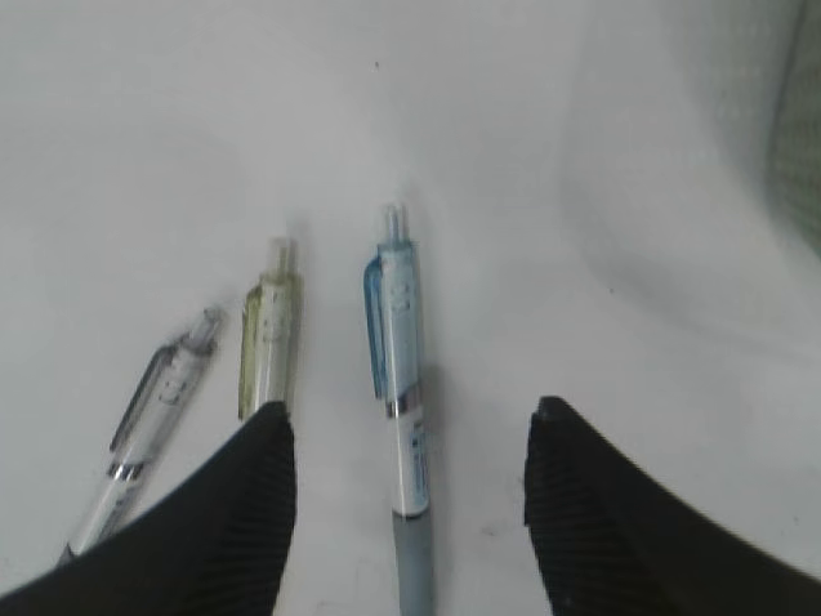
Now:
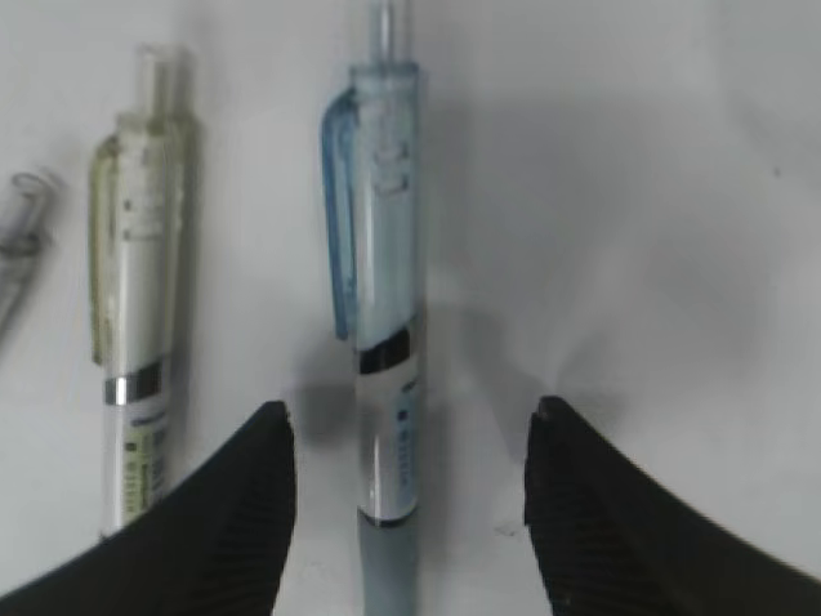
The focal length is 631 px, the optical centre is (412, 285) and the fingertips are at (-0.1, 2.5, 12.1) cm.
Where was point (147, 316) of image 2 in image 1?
[271, 384]
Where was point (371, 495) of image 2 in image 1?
[399, 498]
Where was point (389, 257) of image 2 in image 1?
[402, 346]
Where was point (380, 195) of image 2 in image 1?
[395, 312]
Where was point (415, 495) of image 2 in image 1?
[426, 498]
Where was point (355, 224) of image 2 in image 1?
[383, 329]
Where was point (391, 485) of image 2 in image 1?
[410, 490]
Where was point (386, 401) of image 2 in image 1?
[404, 434]
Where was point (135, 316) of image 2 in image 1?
[266, 384]
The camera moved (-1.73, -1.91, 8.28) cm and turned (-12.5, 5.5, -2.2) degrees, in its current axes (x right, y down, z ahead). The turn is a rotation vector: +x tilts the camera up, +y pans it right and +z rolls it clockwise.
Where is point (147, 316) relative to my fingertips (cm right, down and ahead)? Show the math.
Match in image 1: (271, 384)
Lens distortion: small
Without the rotation = (271, 384) rotated by (12.5, -5.5, 2.2) degrees = (206, 239)
Parallax in y = 239 − 316 = -77 px
Pixels from centre = 239 − 285 = -46 px
Depth = (focal length × move down − pixels from centre × move ahead) ÷ parallax = (631 × (-1.91) − (-46) × 8.28) ÷ (-77) = (-1205.21 − (-380.88)) ÷ (-77) = -824.33 ÷ (-77) = 10.7 cm
Right of the camera = (x − centre x) × depth ÷ focal length = (147 − 412) × 10.7 ÷ 631 = -4.5 cm
Down from the camera = (y − centre y) × depth ÷ focal length = (316 − 285) × 10.7 ÷ 631 = 0.5 cm
From the fingertips = (right, down, depth) − fingertips = (-4.5, 0.5, 10.7) − (-0.1, 2.5, 12.1) = (-4.4, -2.0, -1.4) cm
Would the fingertips close on that exact spot? no
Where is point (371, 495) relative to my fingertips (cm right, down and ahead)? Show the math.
Match in image 1: (399, 498)
Lens distortion: small
Without the rotation = (399, 498) rotated by (12.5, -5.5, 2.2) degrees = (335, 352)
Parallax in y = 352 − 495 = -143 px
Pixels from centre = 352 − 285 = 67 px
Depth = (focal length × move down − pixels from centre × move ahead) ÷ parallax = (631 × (-1.91) − 67 × 8.28) ÷ (-143) = (-1205.21 − 554.76) ÷ (-143) = -1759.97 ÷ (-143) = 12.3 cm
Right of the camera = (x − centre x) × depth ÷ focal length = (371 − 412) × 12.3 ÷ 631 = -0.8 cm
Down from the camera = (y − centre y) × depth ÷ focal length = (495 − 285) × 12.3 ÷ 631 = 4.1 cm
From the fingertips = (right, down, depth) − fingertips = (-0.8, 4.1, 12.3) − (-0.1, 2.5, 12.1) = (-0.7, 1.6, 0.2) cm
Would the fingertips close on that exact spot? maybe
